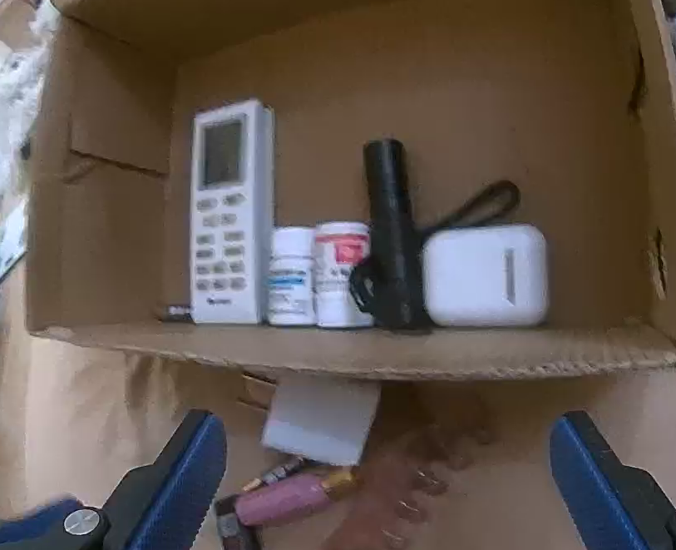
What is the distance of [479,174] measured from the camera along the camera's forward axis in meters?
0.23

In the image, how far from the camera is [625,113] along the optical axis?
0.633 ft

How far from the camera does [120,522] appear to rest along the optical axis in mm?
73

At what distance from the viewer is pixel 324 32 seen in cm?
26.8

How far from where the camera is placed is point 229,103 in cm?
29.7

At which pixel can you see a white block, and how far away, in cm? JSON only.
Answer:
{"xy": [322, 419], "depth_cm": 20.6}

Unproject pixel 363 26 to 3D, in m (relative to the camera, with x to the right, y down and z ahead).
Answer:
(0.011, -0.136, 0.257)

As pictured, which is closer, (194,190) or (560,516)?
(560,516)

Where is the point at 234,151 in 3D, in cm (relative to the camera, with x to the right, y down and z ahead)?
(-5.7, -6.7, 26.9)

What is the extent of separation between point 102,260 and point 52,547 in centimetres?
23.1

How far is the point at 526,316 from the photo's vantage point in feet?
0.65

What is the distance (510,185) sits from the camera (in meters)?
0.21

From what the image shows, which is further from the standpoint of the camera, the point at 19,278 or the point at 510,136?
the point at 19,278

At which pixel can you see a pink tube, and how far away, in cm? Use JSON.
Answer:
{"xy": [284, 498], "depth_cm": 20.9}

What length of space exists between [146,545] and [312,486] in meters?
0.15

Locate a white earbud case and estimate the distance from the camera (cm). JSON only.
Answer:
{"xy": [486, 278], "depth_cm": 20.4}

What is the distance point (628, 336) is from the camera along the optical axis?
6.05 inches

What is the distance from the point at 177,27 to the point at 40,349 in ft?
0.89

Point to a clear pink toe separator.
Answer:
[397, 515]

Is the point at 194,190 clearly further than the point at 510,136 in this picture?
Yes

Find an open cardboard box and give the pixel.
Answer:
(646, 124)

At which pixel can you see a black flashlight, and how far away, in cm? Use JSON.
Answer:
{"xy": [392, 240], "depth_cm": 22.5}

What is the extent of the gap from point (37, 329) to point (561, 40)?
0.966 ft
